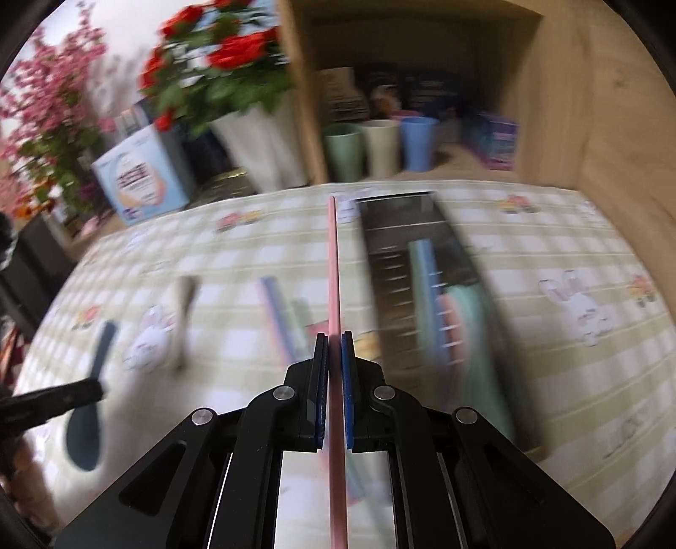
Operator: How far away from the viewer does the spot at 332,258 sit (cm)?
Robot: 17.1 cm
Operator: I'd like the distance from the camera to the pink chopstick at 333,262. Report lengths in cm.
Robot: 16.9 cm
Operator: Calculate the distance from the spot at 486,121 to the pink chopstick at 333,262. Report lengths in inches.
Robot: 20.2 in
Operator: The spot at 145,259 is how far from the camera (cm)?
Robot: 36.9 cm
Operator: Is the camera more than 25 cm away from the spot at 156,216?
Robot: yep
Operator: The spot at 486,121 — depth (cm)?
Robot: 40.4 cm
